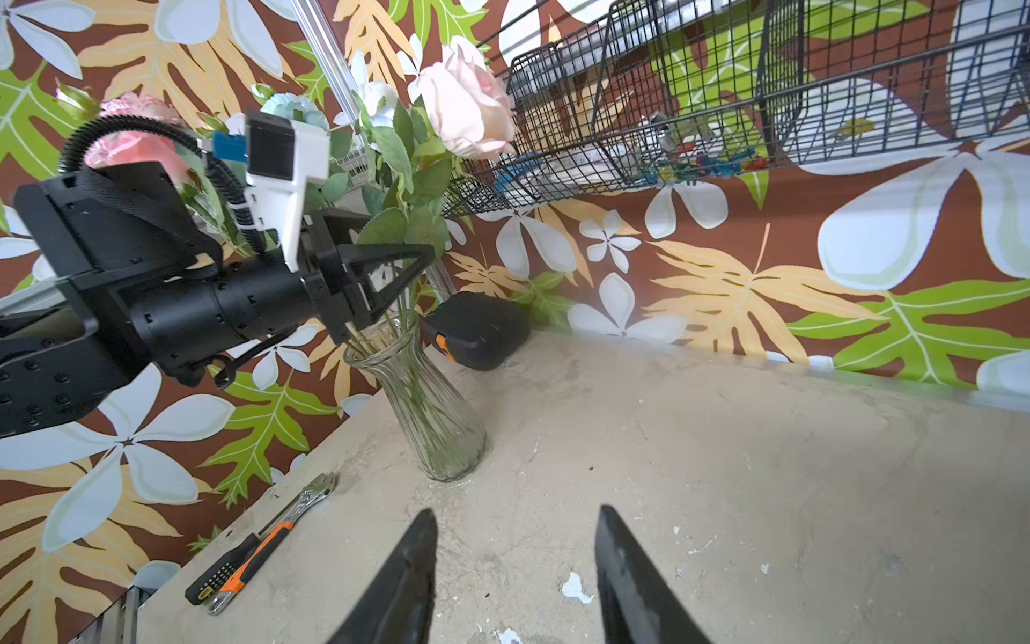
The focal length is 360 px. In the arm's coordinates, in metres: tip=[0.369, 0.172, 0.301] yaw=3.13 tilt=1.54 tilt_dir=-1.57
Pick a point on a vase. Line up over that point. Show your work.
Vase: pixel (440, 423)
Where the gripper would land: below the image
Offset right in the image ≈ -0.168 m
Offset up in the image ≈ 0.284 m
Image right, in the arm's axes = (cos(yaw), sin(yaw)) = (cos(3.13), sin(3.13)) = (-1.000, 0.012)
Image up, in the arm's axes = (-sin(yaw), cos(yaw)) = (-0.012, -1.000)
Move = offset right * image right + offset up * image up = -0.168 * (-1.000, 0.012) + 0.284 * (-0.012, -1.000) = (0.165, -0.286) m
Goal = tip + move = (0.369, 0.172) + (0.165, -0.286) = (0.534, -0.114) m
Distance to move = sqrt(0.165^2 + (-0.286)^2) = 0.330 m
Lined up before the move (within 0.02 m)? 0.330 >= 0.02, so no
